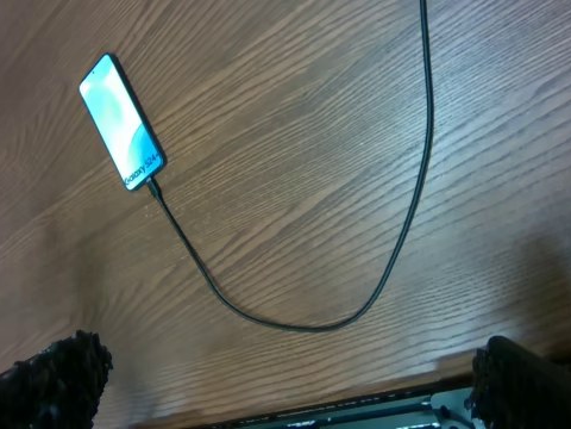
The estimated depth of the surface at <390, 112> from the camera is 33.1 cm.
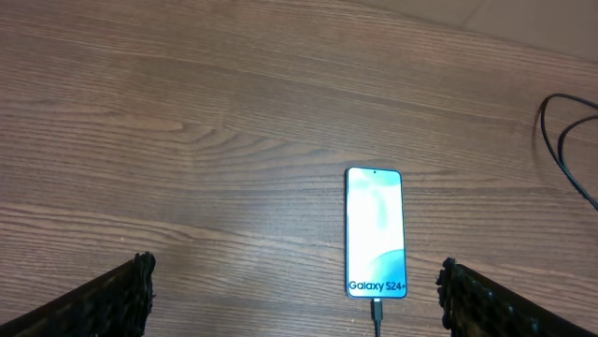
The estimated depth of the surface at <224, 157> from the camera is 37.3 cm.
